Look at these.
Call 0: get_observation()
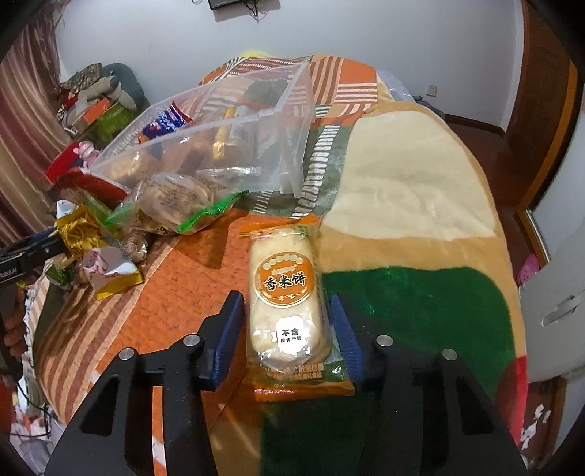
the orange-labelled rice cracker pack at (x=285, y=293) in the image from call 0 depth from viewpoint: 10.0 centimeters
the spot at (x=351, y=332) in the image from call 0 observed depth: 7.8 centimeters
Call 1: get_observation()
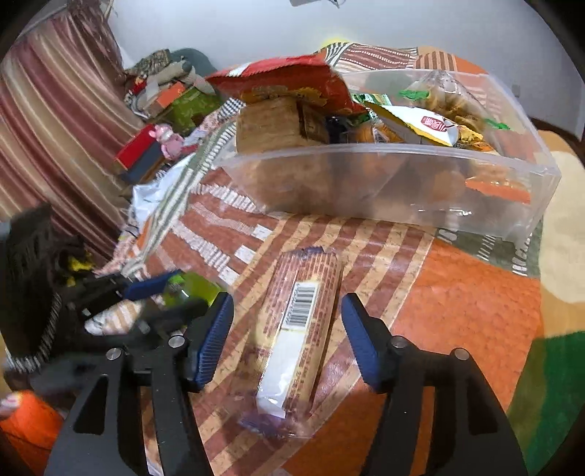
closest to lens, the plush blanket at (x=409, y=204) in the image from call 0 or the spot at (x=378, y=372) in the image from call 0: The spot at (x=378, y=372) in the image from call 0
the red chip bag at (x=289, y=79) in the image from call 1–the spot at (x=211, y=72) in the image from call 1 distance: 166.4 centimeters
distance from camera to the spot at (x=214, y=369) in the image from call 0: 6.5 centimeters
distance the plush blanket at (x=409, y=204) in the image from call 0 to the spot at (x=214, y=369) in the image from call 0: 16.5 centimeters
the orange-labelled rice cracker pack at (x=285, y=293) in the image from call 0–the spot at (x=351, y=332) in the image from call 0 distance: 3.5 centimeters
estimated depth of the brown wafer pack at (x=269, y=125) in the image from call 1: 14.0 centimeters
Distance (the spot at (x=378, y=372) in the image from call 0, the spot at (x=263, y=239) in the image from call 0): 8.8 centimeters
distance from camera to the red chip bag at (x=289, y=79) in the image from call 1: 10.1 centimeters
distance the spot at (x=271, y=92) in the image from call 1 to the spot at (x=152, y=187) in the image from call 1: 77.4 centimeters
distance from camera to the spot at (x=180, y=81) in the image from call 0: 116.8 centimeters
